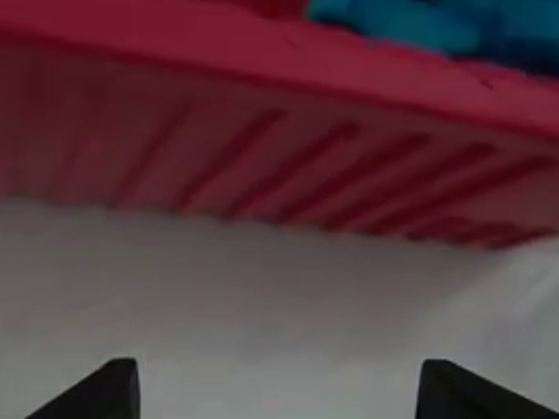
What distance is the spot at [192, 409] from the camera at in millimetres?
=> 343
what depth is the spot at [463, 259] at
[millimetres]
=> 454
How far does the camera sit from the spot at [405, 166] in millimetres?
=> 284
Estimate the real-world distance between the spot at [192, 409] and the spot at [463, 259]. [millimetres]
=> 214
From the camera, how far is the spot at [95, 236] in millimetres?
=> 359
